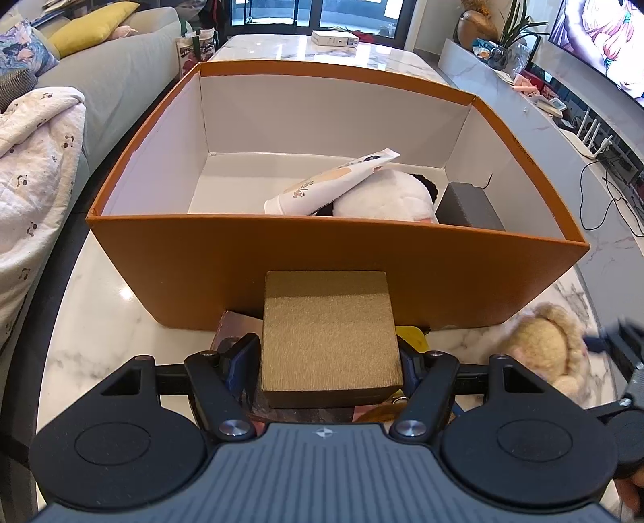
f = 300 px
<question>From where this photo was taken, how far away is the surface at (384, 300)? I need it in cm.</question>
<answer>13.3 centimetres.</answer>
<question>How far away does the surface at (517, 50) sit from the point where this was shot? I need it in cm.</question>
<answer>125.2 centimetres.</answer>
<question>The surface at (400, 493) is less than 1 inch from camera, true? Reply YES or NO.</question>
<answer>NO.</answer>
